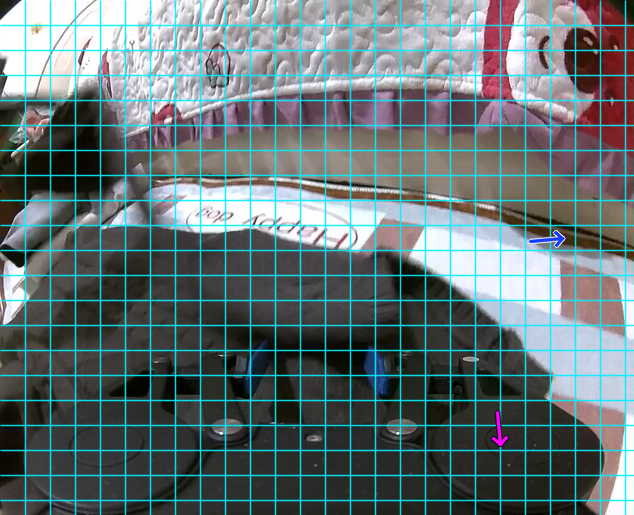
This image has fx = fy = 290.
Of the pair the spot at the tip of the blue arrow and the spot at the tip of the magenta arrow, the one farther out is the spot at the tip of the blue arrow.
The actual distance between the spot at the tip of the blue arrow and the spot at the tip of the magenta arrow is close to 0.268 meters.
